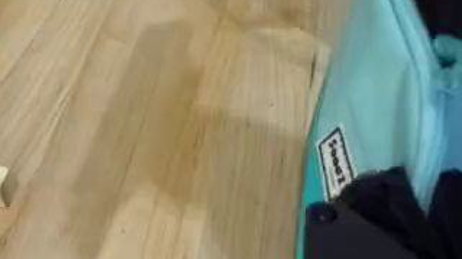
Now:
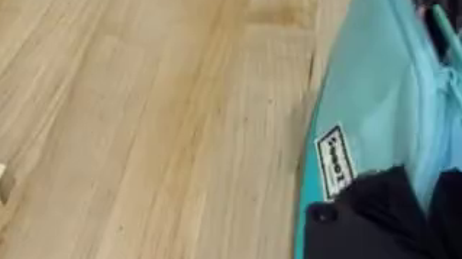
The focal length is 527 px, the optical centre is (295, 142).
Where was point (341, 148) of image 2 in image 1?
[341, 149]
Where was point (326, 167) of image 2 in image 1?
[327, 168]
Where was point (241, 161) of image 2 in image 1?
[243, 164]
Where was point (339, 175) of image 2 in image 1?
[340, 177]
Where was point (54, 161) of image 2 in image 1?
[57, 164]
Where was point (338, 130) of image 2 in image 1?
[338, 132]
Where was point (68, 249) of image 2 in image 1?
[71, 252]
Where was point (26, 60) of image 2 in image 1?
[29, 63]
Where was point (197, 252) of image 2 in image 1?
[199, 254]
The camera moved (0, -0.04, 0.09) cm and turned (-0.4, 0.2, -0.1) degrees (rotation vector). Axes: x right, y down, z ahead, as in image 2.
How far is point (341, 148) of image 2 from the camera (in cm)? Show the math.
Same point in image 1: (341, 149)
Lens distortion: small
Without the rotation = (341, 149) rotated by (0.4, -0.2, 0.1) degrees = (339, 145)
Shift in y = 145 - 148 = -3 px, too small to triangulate
Depth by eye ≈ 21.8 cm
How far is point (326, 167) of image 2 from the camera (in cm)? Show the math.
Same point in image 1: (327, 168)
Lens distortion: small
Without the rotation = (327, 168) rotated by (0.4, -0.2, 0.1) degrees = (325, 164)
Shift in y = 164 - 167 = -3 px, too small to triangulate
Depth by eye ≈ 22.1 cm
